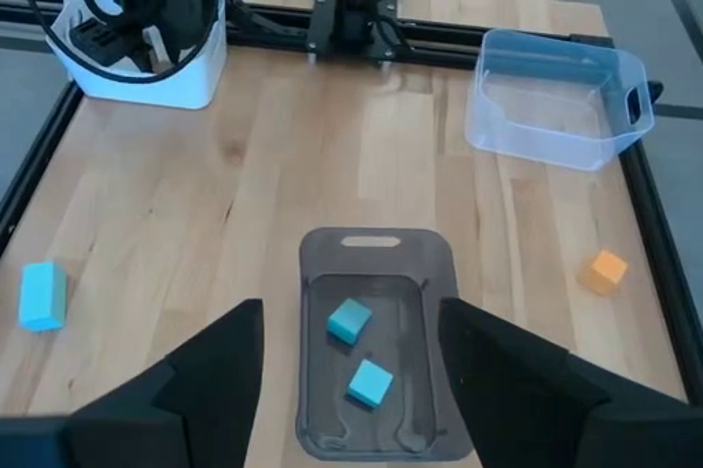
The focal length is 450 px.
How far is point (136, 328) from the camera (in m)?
0.45
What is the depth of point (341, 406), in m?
0.42
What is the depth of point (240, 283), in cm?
47.9
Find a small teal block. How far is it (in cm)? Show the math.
Pixel: (40, 302)
Edge pixels: (42, 262), (42, 330)
Size in pixels = 330 − 262 = 68 px
Real size ≈ 6.7 cm
Depth = focal length × real size / size in pixels = 450 × 6.7 / 68 = 44.3 cm
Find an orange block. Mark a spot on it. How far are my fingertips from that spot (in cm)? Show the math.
Where the fingertips would meet: at (360, 320), depth ≈ 10.9 cm
Orange block: at (602, 273), depth ≈ 46.5 cm
Ahead = object depth − fingertip depth = 46.5 − 10.9 = 35.6 cm
Right of the fingertips ≈ 29.0 cm
Down from the fingertips ≈ 1.2 cm
Distance = √(ahead² + right² + down²) = √(35.6² + 29.0² + 1.2²) = 45.9 cm
